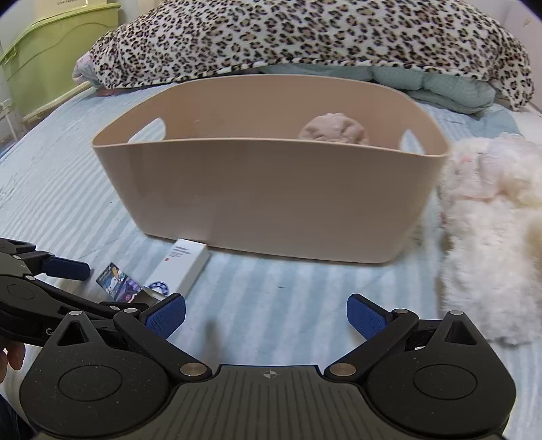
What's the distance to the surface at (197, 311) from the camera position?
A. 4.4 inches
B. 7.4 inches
B. 7.4 inches
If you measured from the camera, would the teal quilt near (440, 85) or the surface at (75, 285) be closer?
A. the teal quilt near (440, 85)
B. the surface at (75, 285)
B. the surface at (75, 285)
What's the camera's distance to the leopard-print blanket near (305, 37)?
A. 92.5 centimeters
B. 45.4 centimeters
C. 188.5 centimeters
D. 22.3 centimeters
B. 45.4 centimeters
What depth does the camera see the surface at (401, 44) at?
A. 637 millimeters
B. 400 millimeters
B. 400 millimeters
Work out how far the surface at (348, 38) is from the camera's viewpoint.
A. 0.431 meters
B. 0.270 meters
A. 0.431 meters
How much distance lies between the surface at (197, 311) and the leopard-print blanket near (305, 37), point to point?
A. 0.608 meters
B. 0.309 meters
A. 0.608 meters
